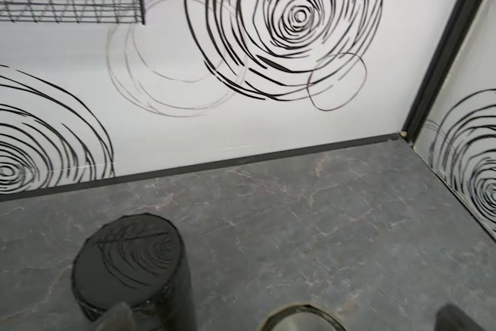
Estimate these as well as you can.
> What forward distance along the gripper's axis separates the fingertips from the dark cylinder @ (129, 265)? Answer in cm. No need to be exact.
7 cm
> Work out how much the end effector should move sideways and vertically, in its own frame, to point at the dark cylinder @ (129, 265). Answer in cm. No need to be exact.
left 9 cm; down 6 cm
